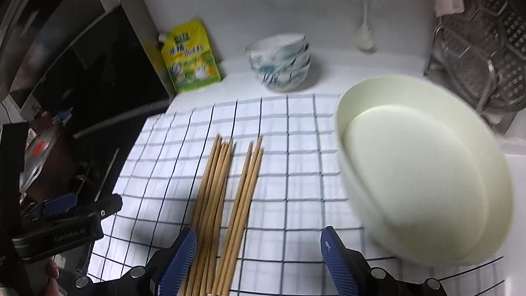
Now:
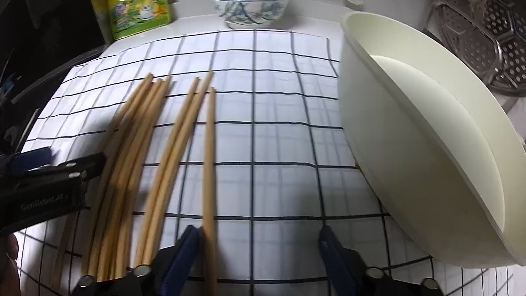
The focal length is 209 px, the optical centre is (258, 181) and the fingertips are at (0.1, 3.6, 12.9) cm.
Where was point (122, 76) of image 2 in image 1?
[196, 133]
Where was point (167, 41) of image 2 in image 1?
[225, 105]
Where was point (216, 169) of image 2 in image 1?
[264, 205]
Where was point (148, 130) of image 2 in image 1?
[224, 180]
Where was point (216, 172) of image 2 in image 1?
[265, 206]
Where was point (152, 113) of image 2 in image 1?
[225, 168]
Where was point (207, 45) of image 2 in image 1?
[255, 110]
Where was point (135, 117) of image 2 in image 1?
[215, 170]
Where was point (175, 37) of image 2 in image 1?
[230, 102]
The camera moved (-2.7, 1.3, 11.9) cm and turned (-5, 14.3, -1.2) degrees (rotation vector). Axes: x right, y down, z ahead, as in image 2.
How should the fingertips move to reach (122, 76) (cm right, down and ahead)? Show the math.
Same point in image 1: (196, 133)
Lens distortion: too large to triangulate
Depth ≈ 19.4 cm
Right of the camera ≈ -16.8 cm
Down from the camera ≈ -13.0 cm
From the fingertips = (right, down, depth) - fingertips = (-16.8, -13.0, 19.4) - (0.1, 3.6, 12.9) = (-16.9, -16.6, 6.5) cm
Would the fingertips close on that exact spot? no
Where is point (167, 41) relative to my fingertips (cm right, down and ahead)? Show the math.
Same point in image 1: (225, 105)
Lens distortion: too large to triangulate
Depth ≈ 21.2 cm
Right of the camera ≈ -12.0 cm
Down from the camera ≈ -18.7 cm
From the fingertips = (right, down, depth) - fingertips = (-12.0, -18.7, 21.2) - (0.1, 3.6, 12.9) = (-12.1, -22.3, 8.3) cm
Would the fingertips close on that exact spot? no
